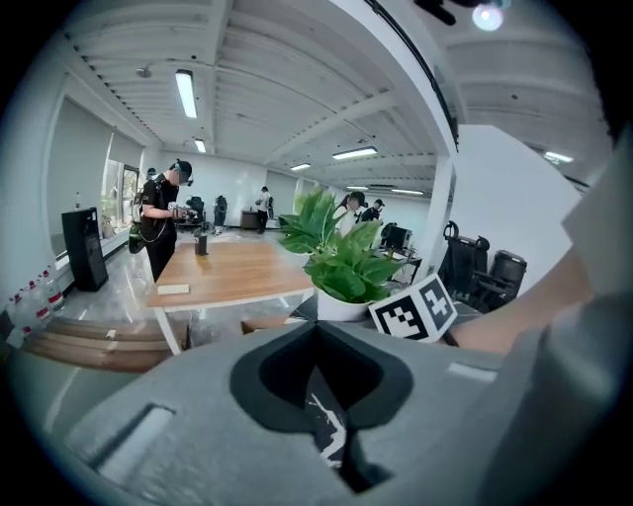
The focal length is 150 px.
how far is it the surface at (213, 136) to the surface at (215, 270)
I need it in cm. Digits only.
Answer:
370.1
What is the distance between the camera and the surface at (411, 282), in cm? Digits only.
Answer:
214.5
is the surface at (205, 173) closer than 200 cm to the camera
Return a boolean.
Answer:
false
